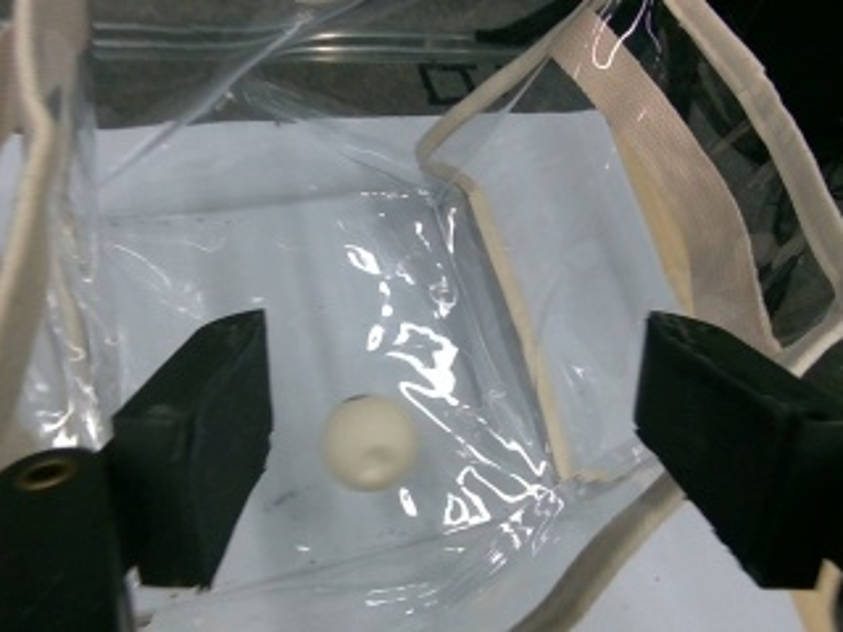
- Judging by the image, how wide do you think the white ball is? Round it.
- 0.05 m wide.
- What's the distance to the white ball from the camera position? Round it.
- I'd estimate 0.31 m.
